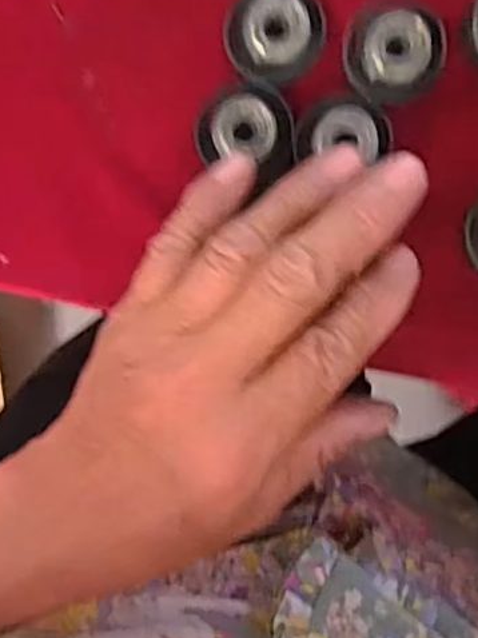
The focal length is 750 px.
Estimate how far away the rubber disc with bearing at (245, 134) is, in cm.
25.8
